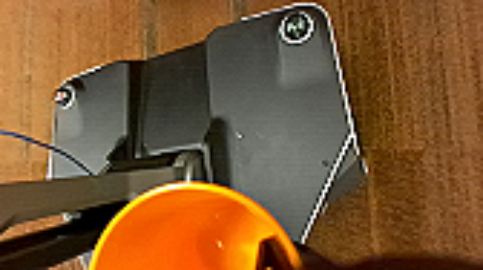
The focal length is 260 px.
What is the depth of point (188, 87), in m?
0.527
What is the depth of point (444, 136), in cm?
59.9
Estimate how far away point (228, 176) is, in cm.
43.5
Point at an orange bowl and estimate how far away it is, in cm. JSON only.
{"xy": [191, 225], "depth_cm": 16.3}
